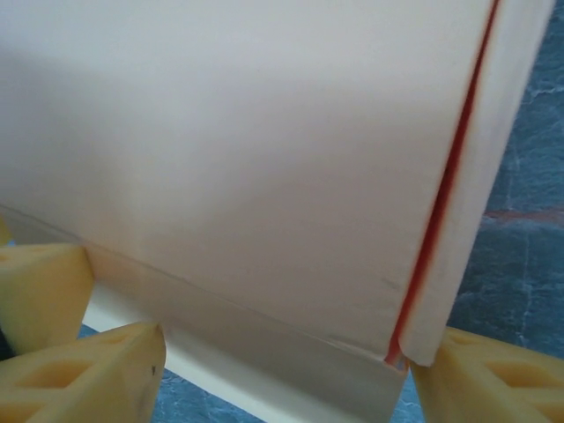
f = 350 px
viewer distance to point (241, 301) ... 8 centimetres.
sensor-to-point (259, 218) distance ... 8 centimetres.
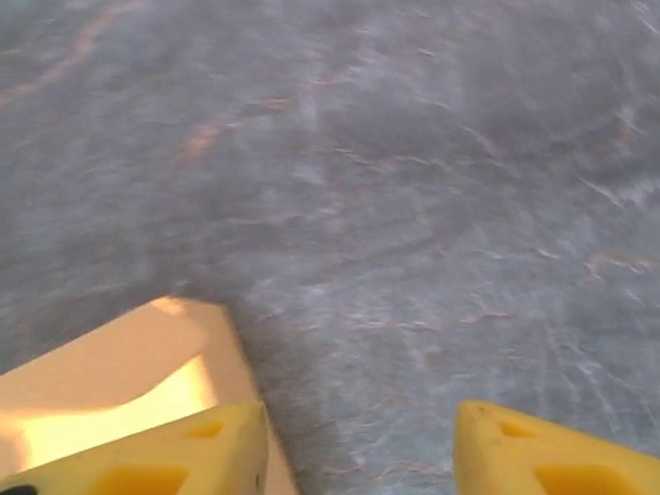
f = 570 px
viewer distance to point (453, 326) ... 23 centimetres.
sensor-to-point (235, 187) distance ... 28 centimetres.
